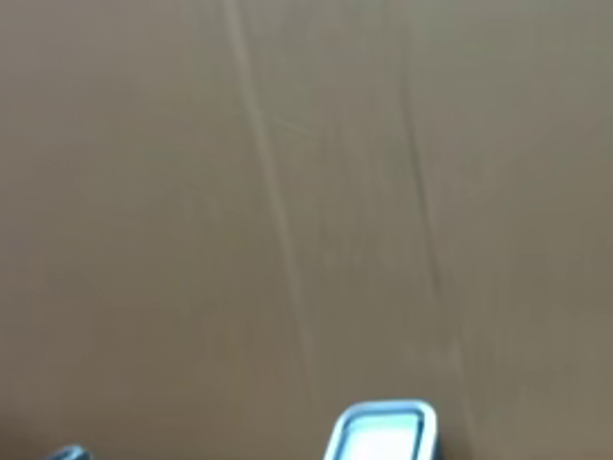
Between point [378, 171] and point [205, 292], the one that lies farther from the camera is point [205, 292].
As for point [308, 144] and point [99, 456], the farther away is point [99, 456].
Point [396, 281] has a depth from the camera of 66 centimetres.
